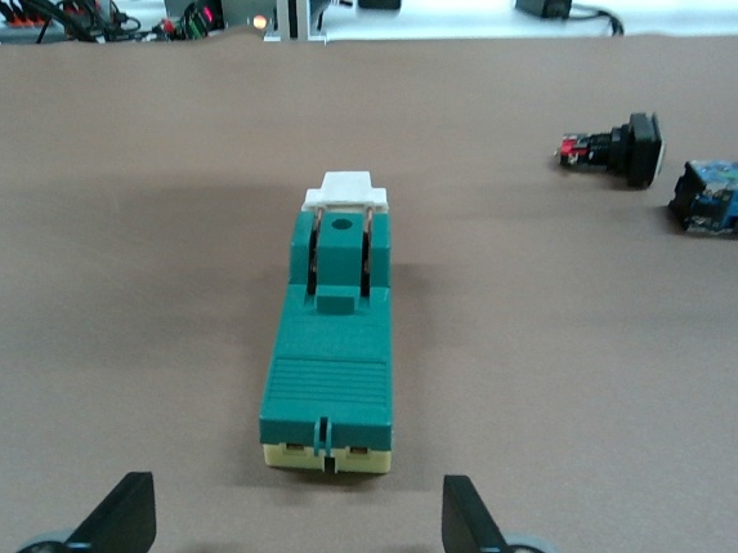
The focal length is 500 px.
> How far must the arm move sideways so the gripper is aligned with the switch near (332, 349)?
11 millimeters to the right.
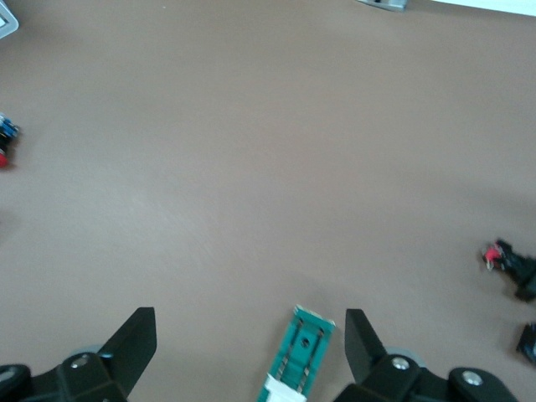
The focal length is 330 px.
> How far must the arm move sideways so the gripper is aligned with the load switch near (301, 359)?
40 millimeters to the right.
